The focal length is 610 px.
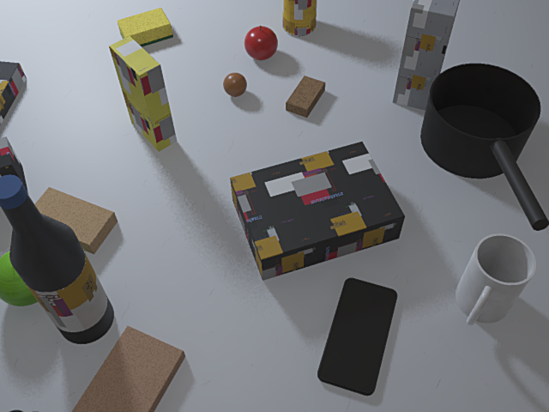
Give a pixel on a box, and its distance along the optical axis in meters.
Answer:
(424, 50), 0.973 meters

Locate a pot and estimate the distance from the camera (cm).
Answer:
(484, 115), 105.7 cm

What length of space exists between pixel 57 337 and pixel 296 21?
711mm

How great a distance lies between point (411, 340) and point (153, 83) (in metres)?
0.526

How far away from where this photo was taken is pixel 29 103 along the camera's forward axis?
1.097m

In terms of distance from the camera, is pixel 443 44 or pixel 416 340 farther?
pixel 443 44

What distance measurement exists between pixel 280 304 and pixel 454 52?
623 millimetres

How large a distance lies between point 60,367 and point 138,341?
110mm

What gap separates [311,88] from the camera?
1078 millimetres

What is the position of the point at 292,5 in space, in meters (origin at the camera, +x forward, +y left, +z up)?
(1.136, -0.033, 0.374)

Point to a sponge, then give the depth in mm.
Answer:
[147, 27], 1166 mm

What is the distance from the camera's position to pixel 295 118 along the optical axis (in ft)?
3.491

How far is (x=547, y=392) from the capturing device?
2.550 ft

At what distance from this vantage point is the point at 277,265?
857 millimetres

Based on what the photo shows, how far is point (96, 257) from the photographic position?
0.906 metres

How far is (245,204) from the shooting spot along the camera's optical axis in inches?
34.75

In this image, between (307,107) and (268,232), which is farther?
(307,107)

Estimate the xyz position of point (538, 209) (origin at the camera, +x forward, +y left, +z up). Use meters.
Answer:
(0.796, -0.345, -0.004)

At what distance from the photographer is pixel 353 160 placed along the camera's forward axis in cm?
92.9

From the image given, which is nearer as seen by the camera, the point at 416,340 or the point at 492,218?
the point at 416,340
